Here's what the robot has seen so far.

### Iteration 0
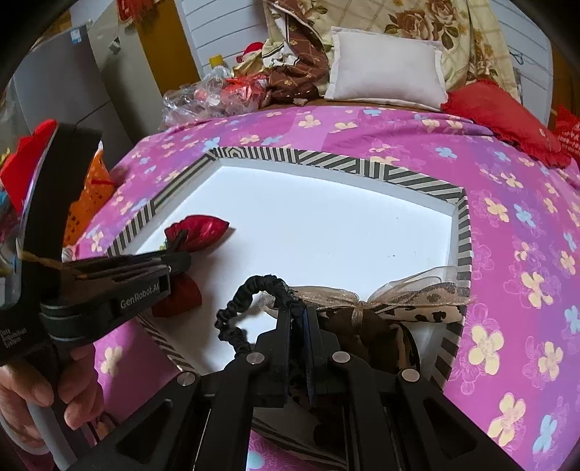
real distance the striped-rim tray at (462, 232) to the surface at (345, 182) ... 0.13 m
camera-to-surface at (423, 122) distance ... 0.27 m

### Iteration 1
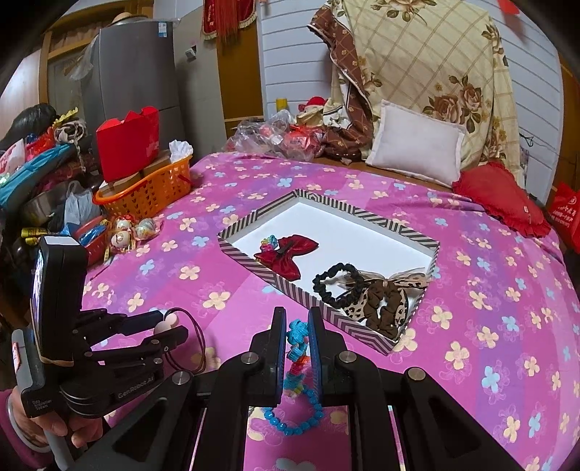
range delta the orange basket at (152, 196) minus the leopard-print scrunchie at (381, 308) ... 0.25 m
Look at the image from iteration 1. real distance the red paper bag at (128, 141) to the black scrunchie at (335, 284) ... 0.58 m

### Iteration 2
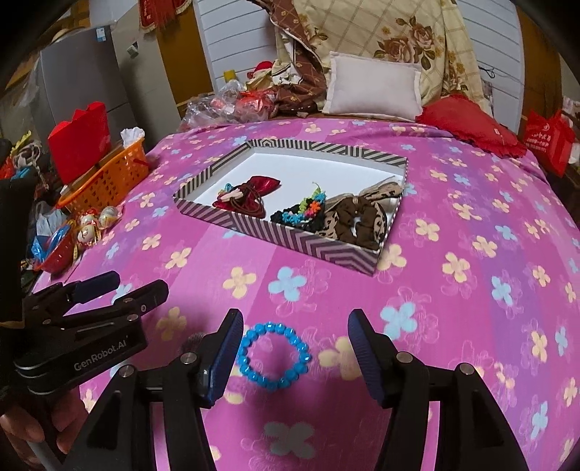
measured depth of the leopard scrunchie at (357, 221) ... 0.25 m
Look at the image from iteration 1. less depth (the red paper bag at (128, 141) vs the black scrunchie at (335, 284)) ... the black scrunchie
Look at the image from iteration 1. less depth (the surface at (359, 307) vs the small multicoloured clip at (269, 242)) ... the surface at (359, 307)
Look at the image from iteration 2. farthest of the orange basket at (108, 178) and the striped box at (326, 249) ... the orange basket
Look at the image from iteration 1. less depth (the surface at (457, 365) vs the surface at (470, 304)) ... the surface at (457, 365)
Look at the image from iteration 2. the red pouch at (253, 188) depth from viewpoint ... 0.32 m
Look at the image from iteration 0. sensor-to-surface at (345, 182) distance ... 0.23 m
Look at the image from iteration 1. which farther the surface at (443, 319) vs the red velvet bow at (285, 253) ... the red velvet bow at (285, 253)
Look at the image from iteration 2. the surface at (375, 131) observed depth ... 0.44 m
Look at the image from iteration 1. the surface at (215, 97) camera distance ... 1.21 m
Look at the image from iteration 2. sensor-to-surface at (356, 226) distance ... 0.24 m
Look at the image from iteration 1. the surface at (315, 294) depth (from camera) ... 0.31 m
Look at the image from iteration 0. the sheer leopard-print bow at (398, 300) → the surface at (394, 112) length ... 0.43 m
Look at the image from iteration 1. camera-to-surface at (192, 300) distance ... 0.31 m
